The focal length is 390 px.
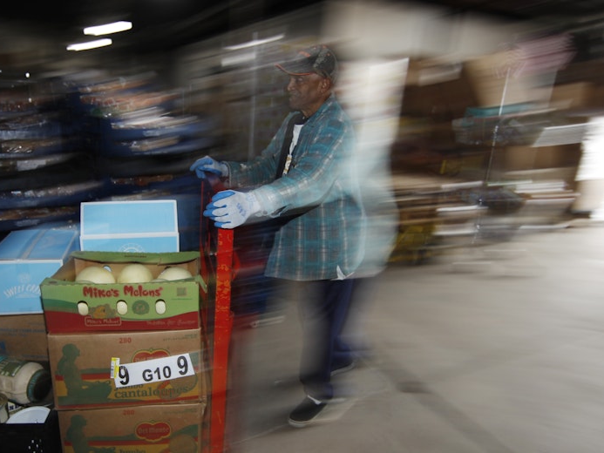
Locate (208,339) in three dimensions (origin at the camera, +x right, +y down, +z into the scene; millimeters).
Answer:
(-343, 413, 1419)

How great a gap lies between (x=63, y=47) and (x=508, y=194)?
230 inches

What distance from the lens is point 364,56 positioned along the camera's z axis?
4.49m

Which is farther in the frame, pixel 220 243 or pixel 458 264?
pixel 458 264

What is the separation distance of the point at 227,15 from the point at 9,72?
2.45m

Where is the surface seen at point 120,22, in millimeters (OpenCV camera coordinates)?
(-2563, -2884, 5399)

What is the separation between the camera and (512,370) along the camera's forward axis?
2528 mm

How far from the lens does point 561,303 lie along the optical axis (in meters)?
3.70

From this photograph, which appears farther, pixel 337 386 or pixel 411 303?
pixel 411 303

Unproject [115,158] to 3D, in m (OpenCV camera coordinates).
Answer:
(-1.52, -0.56, 3.11)

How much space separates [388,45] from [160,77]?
3591 millimetres

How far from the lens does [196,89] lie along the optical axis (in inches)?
205

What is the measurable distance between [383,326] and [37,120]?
118 inches

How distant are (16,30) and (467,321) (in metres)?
5.69

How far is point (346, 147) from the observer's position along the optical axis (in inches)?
58.8

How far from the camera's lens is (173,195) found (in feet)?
10.3

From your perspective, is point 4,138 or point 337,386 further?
point 4,138

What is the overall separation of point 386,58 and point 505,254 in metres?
2.68

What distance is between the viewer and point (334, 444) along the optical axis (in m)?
1.78

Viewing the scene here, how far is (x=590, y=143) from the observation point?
601cm

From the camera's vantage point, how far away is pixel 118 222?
1.63m

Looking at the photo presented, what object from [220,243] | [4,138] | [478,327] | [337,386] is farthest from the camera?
[478,327]

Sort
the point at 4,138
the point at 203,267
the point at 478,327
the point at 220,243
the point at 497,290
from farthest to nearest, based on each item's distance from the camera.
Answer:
the point at 497,290
the point at 478,327
the point at 4,138
the point at 203,267
the point at 220,243
